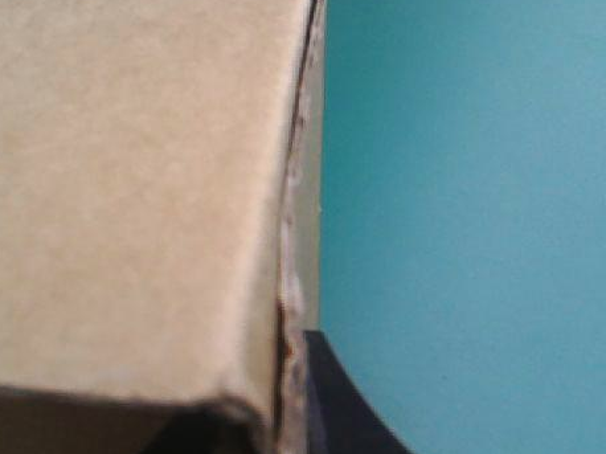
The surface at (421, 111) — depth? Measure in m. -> 0.344
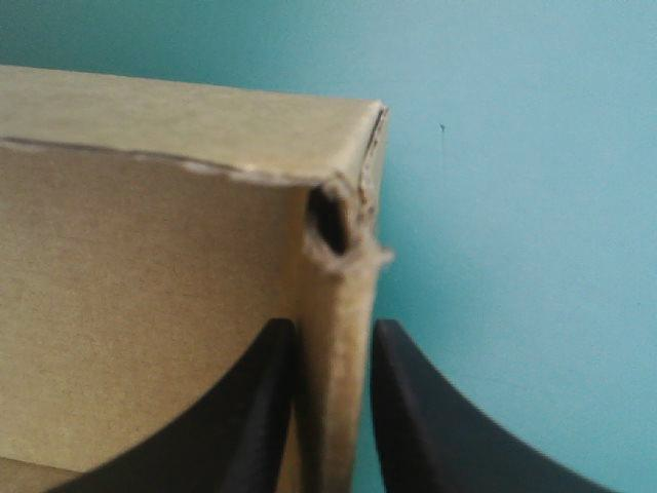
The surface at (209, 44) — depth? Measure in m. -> 0.226
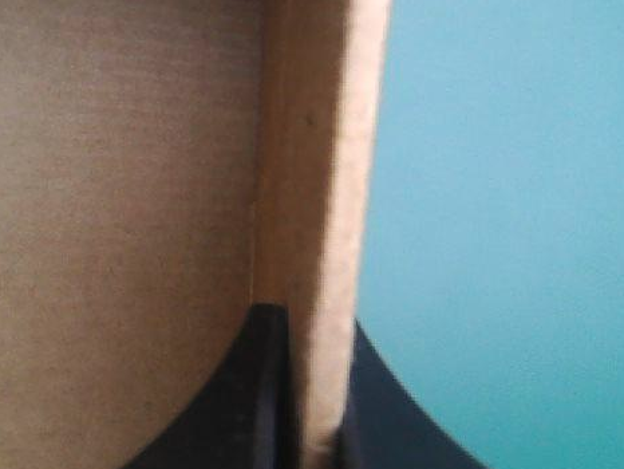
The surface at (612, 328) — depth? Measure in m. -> 0.253
